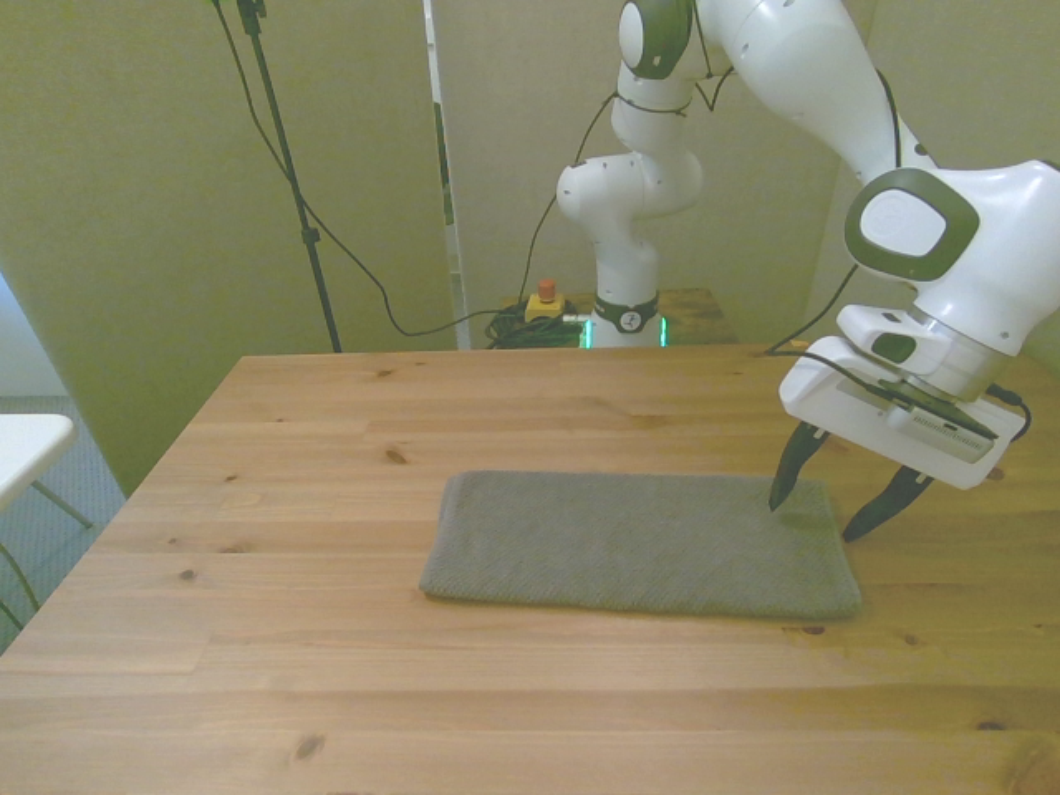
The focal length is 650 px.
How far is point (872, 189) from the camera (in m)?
0.56
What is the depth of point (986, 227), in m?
0.50
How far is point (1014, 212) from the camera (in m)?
0.49
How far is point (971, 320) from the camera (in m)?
0.51
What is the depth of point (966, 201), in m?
0.51
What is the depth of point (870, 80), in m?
0.64
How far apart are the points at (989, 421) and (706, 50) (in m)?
0.50
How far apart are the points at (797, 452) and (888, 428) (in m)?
0.08
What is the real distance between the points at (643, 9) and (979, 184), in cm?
41.8
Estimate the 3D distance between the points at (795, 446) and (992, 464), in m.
0.16
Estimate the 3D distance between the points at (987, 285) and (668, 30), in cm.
44.4
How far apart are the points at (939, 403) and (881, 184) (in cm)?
19.0
